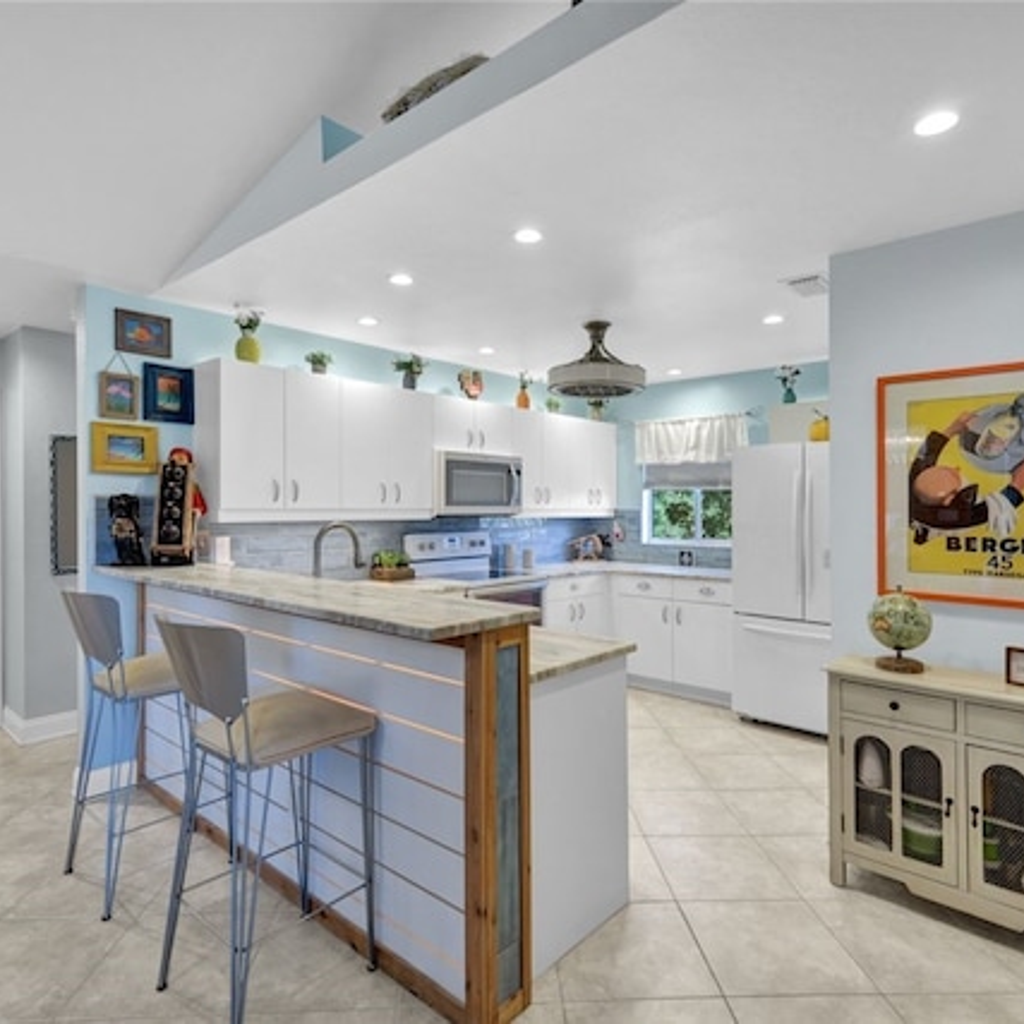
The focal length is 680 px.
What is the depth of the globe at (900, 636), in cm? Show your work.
Endpoints: (900, 589), (900, 673)
Actual size ≈ 29.5 cm
Size in pixels = 673 − 589 = 84 px
Distance from the camera = focal length × actual size / size in pixels = 680 × 29.5 / 84 = 238.8 cm
